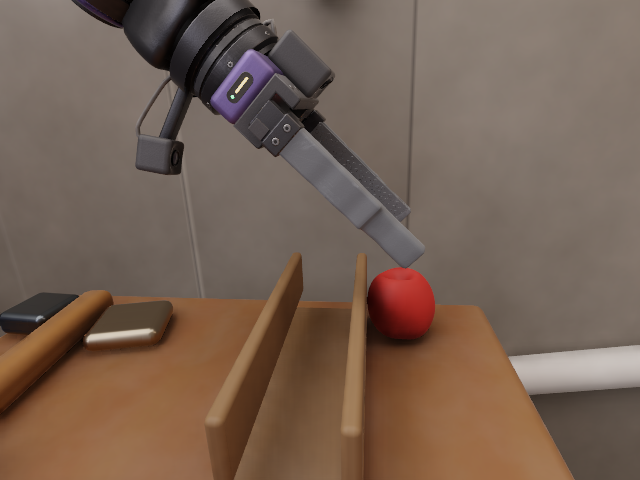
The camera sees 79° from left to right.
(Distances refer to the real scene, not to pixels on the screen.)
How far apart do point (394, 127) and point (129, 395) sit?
38.9 cm

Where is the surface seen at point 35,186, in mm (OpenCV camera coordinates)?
(-410, -77, 559)

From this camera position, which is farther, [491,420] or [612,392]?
[612,392]

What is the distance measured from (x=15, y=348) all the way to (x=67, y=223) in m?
0.369

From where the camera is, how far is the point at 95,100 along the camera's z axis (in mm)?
507

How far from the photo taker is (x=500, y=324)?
1.770 ft

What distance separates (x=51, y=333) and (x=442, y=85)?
0.449m

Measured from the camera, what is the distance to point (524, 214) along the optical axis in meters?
0.487

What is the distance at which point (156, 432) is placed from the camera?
0.705 feet

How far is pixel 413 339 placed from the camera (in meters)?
0.290

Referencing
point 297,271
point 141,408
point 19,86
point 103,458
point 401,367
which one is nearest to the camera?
point 103,458

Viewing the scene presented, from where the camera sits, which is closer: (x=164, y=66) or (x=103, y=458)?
(x=103, y=458)

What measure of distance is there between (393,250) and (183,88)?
162 mm

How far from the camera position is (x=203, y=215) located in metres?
0.541

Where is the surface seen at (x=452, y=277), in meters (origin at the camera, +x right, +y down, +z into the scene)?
(0.179, 0.051, 0.526)

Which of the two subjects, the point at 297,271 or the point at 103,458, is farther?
the point at 297,271

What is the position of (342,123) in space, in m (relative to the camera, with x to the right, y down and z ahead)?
(0.028, -0.144, 0.478)

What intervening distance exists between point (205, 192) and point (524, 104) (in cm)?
41.0

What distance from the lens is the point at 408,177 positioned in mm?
490

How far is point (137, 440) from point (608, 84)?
54.9 centimetres

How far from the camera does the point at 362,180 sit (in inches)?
12.01

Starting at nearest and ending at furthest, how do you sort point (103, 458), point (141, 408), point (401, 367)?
point (103, 458)
point (141, 408)
point (401, 367)

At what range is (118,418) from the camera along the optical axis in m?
0.226
